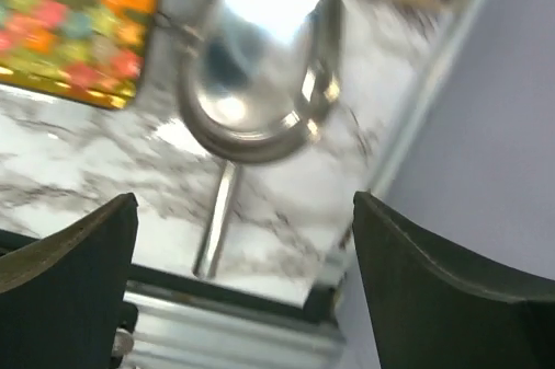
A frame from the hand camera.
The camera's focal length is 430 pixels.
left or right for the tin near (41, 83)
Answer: left
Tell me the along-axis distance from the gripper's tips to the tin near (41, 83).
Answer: roughly 149 mm
